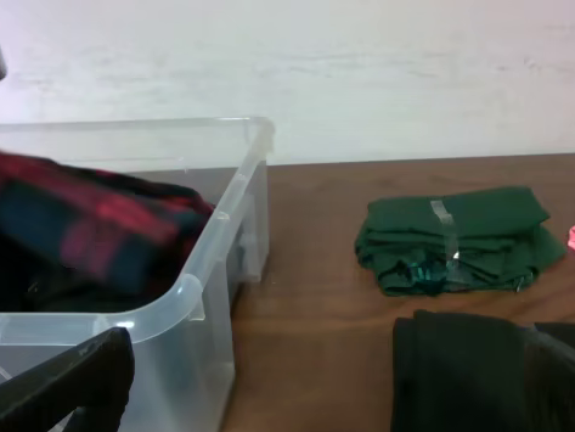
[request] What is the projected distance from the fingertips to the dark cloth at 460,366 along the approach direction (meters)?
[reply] 0.124 meters.
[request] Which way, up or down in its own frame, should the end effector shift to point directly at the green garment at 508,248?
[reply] Shift down.
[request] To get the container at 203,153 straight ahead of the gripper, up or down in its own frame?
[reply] Move the gripper down.
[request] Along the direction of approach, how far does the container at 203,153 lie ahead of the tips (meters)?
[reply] 0.312 meters more.
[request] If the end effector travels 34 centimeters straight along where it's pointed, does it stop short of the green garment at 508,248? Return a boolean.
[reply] False
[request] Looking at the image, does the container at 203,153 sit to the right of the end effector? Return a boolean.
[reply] False
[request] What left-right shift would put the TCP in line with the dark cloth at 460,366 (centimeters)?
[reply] 8.8 centimeters right, roughly.
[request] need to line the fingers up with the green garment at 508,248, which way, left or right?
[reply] Right, as far as I can tell.
